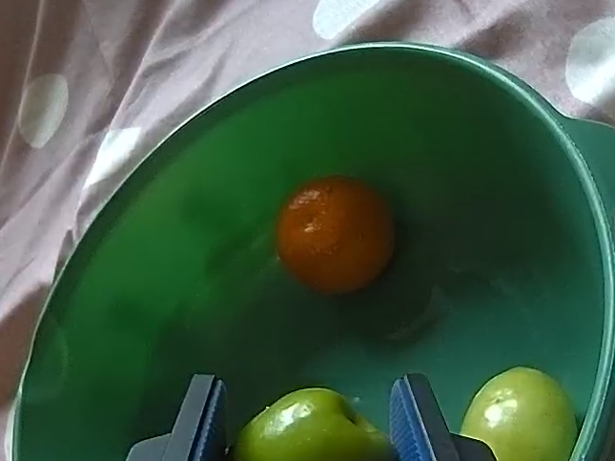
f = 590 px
The green bowl located at (510,267) should sit in the middle of the final image. Trimming is not allowed, only adding canvas: which side, right or left?
(1) left (2) right
-> 2
If paint floods the photo upward from the bottom, does the green apple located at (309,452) stay clear of it longer than the brownish round fruit located at (336,233)?
(1) yes (2) no
-> 2
If the picture were mirrored top-to-bottom, would the brownish round fruit located at (336,233) then sit nearer the top edge than the green apple?
(1) no (2) yes
-> 1
Would the part of the green bowl located at (510,267) survive a crop that discards the left half of the image?
(1) no (2) yes
-> 2
